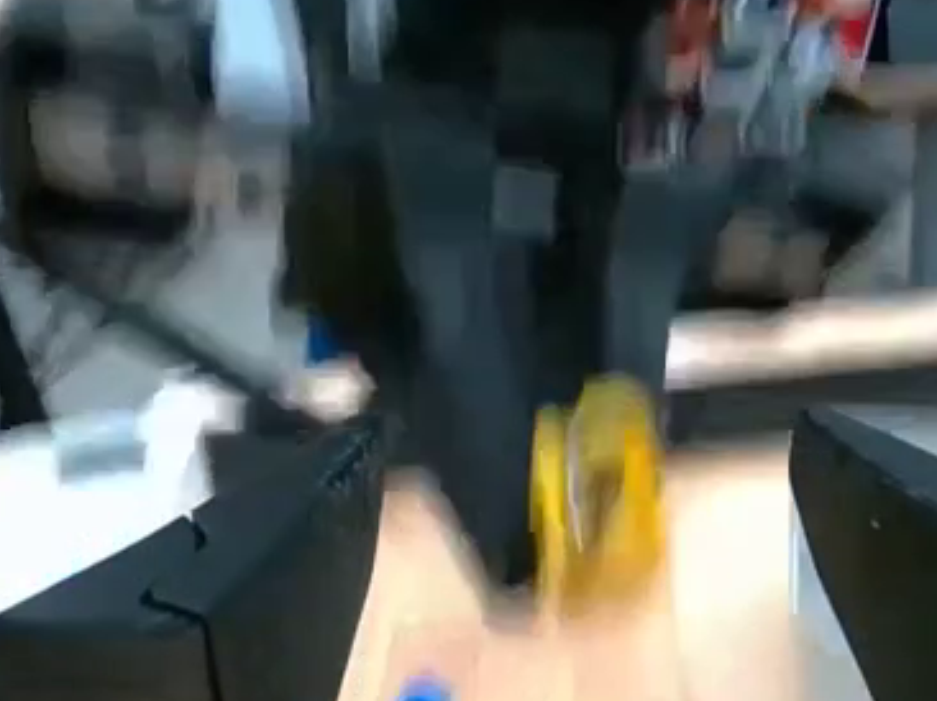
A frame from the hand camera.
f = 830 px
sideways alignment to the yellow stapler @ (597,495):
Right: 0.1 cm.
